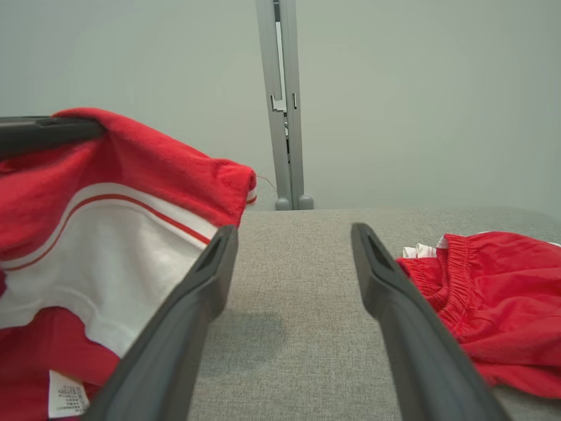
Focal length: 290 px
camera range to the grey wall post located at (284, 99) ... 24.5 inches.
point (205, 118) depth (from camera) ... 25.5 inches.
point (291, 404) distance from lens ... 7.8 inches.
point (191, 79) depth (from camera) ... 23.9 inches.
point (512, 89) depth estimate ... 21.2 inches.
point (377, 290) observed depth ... 3.1 inches.
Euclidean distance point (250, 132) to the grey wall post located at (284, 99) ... 4.2 inches.
